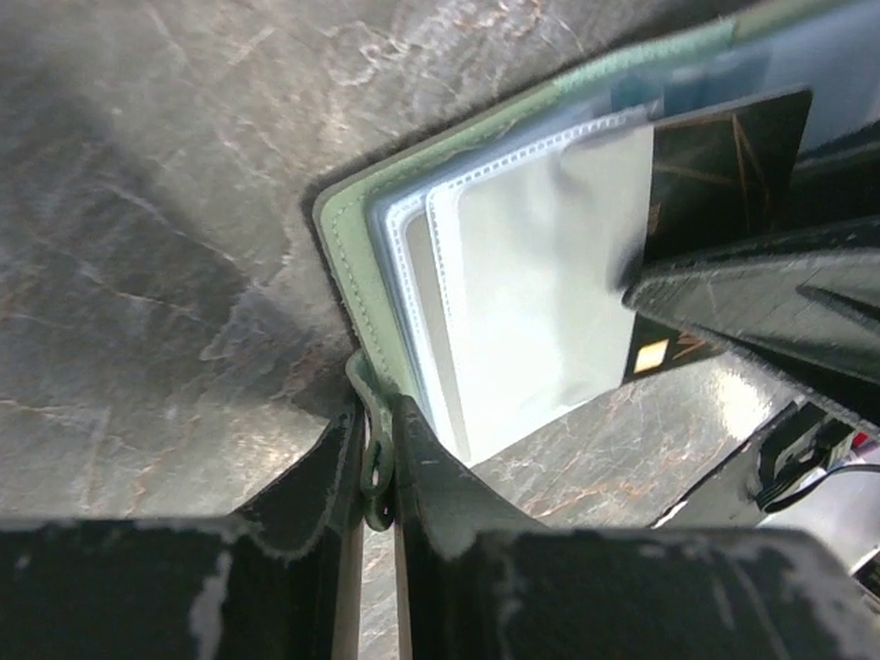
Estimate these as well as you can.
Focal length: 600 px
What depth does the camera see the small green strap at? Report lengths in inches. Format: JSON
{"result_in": 4.6}

